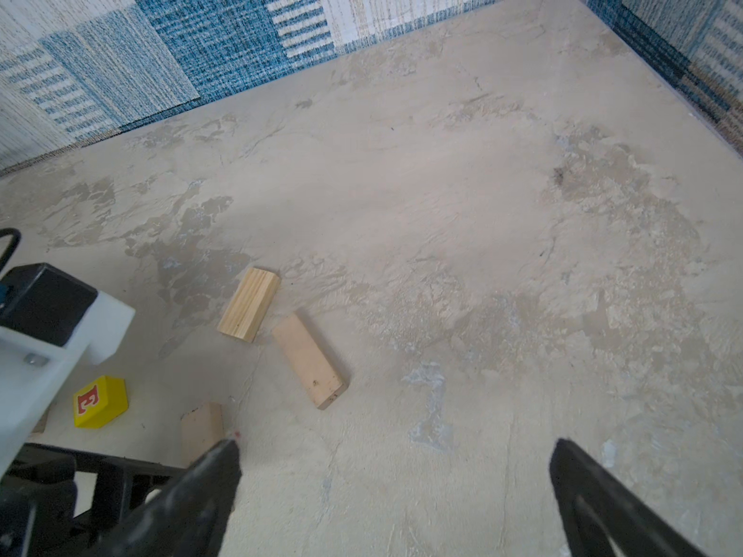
If the grained pine block near (254,295) were picked up and set down at the yellow block near (101,400), it would have traveled across the image to the left.
In this shot, the vertical image direction of the grained pine block near (254,295) with respect to the yellow block near (101,400) is up.
